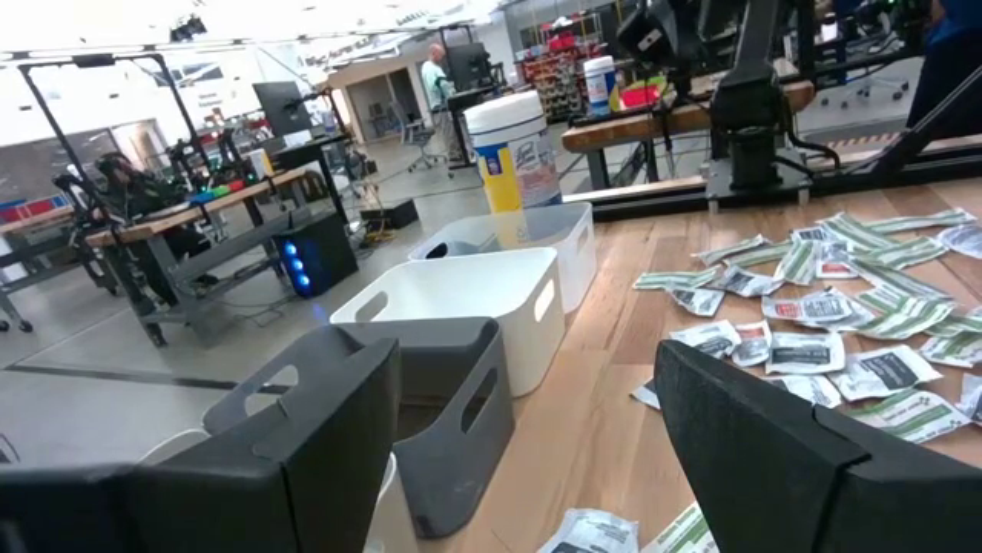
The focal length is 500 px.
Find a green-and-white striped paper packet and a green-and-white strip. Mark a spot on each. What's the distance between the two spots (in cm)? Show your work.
Green-and-white striped paper packet: at (918, 251), depth ≈ 45.7 cm
Green-and-white strip: at (953, 217), depth ≈ 50.0 cm
Offset across the image ≈ 8.2 cm
Depth offset = 50.0 − 45.7 = 4.3 cm
Straight-line distance = √(offset across the image² + depth offset²) = √(8.2² + 4.3²) = 9.3 cm
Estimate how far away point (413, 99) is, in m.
5.602
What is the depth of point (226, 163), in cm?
337.1
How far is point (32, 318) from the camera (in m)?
4.727
